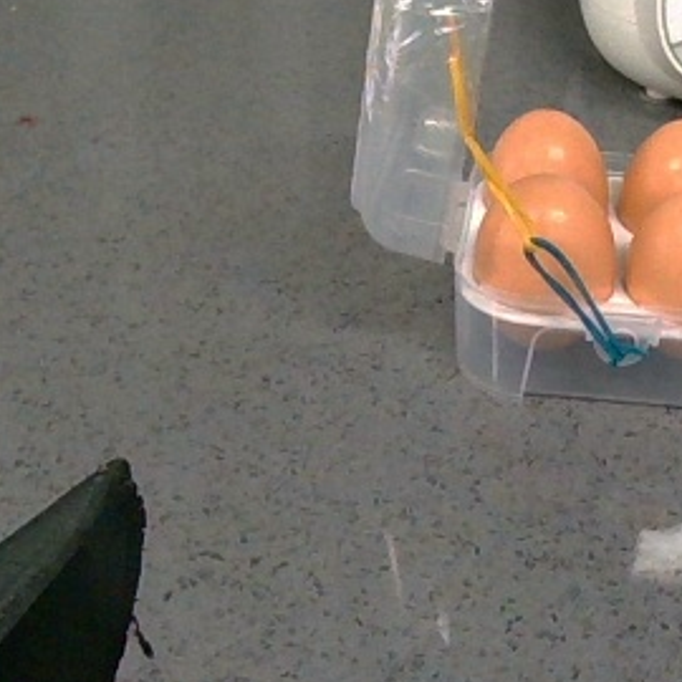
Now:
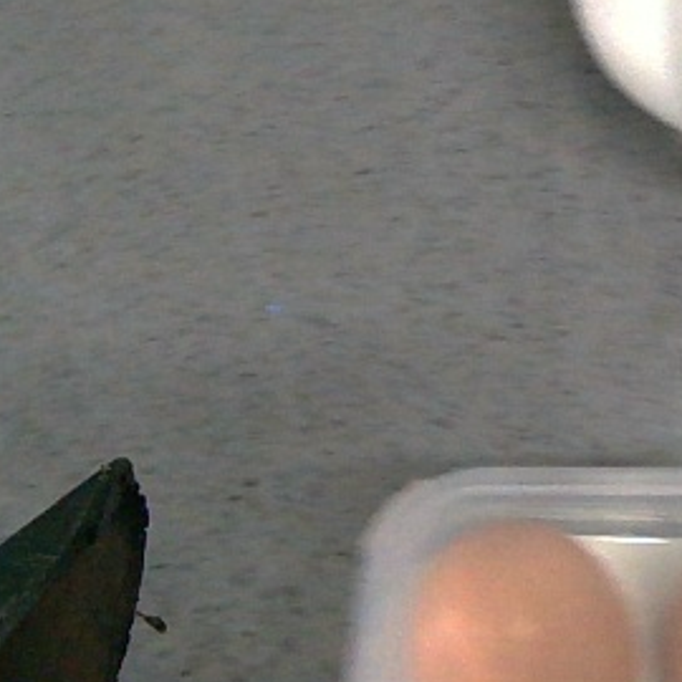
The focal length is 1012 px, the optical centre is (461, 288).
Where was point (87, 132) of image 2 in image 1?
[264, 69]
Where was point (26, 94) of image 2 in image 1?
[222, 53]
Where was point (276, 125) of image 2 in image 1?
hidden
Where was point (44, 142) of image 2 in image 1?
[237, 72]
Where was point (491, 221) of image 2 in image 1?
hidden
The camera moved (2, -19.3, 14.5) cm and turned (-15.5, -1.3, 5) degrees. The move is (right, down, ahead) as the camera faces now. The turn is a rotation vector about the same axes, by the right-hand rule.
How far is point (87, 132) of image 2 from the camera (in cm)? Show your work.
In image 1: (264, 69)
Lens distortion: small
Corrected for the turn = (264, 69) rotated by (15.5, 1.3, -5) degrees = (236, -222)
Shift in y = -222 - 132 = -354 px
Pixels from centre = -222 - 288 = -510 px
Depth = (focal length * move down - pixels from centre * move ahead) / shift = (1012 * (-19.3) - (-510) * 14.5) / (-354) = (-19531.6 - (-7395)) / (-354) = -12136.6 / (-354) = 34.3 cm
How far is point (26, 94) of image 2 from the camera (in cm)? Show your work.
In image 1: (222, 53)
Lens distortion: small
Corrected for the turn = (222, 53) rotated by (15.5, 1.3, -5) degrees = (188, -236)
Shift in y = -236 - 94 = -330 px
Pixels from centre = -236 - 288 = -524 px
Depth = (focal length * move down - pixels from centre * move ahead) / shift = (1012 * (-19.3) - (-524) * 14.5) / (-330) = (-19531.6 - (-7598)) / (-330) = -11933.6 / (-330) = 36.2 cm
